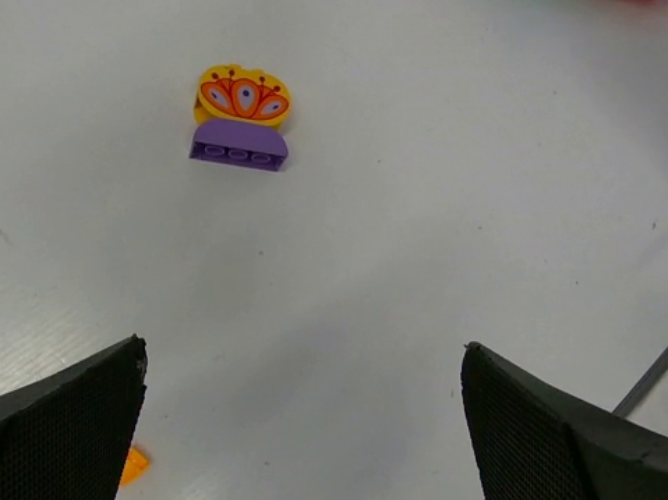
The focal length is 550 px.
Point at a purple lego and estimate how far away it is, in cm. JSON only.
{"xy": [223, 141], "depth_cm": 35.6}
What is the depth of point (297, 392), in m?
0.38
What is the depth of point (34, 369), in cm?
32.7
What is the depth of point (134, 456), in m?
0.33
